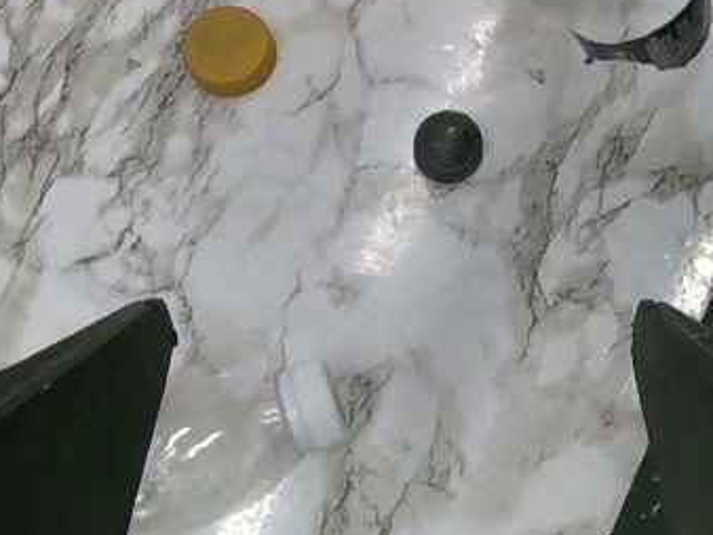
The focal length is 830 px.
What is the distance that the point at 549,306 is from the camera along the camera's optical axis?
0.34m

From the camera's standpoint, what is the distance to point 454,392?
1.104ft

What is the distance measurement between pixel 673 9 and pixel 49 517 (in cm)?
23.7

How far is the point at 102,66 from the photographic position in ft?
1.24

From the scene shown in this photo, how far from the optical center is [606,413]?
0.33 metres

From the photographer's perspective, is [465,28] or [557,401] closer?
[557,401]

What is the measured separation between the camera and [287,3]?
378 millimetres

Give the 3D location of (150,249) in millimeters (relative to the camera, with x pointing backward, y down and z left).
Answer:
(-359, -8, 86)

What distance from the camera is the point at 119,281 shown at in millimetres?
357

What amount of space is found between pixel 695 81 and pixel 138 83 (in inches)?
9.85

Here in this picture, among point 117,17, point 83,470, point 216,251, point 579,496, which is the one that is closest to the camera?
point 83,470

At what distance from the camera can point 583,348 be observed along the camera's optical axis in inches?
13.21

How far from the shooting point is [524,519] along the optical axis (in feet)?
1.06

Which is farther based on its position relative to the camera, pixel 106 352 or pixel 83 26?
pixel 83 26

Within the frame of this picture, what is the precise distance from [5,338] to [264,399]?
0.369ft

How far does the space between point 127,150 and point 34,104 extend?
0.160 feet

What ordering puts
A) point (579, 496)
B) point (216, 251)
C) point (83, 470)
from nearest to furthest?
point (83, 470) → point (579, 496) → point (216, 251)

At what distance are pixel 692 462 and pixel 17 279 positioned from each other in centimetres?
31.2

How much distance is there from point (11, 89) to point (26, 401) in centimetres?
31.3

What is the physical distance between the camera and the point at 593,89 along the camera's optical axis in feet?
1.17

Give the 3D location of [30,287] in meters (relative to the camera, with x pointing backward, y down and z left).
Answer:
(-0.359, 0.008, 0.135)

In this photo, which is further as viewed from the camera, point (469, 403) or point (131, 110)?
point (131, 110)

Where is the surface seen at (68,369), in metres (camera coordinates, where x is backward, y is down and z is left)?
(-0.115, 0.014, 0.038)
